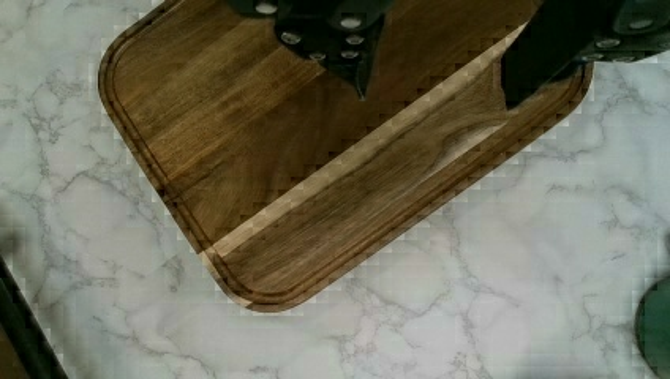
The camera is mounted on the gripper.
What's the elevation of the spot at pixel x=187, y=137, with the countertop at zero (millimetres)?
16
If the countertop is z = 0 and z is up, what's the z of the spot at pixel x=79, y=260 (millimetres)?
0
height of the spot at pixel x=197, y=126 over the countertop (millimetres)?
15
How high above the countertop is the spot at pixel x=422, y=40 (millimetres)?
15
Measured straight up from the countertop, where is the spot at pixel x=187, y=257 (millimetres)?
0
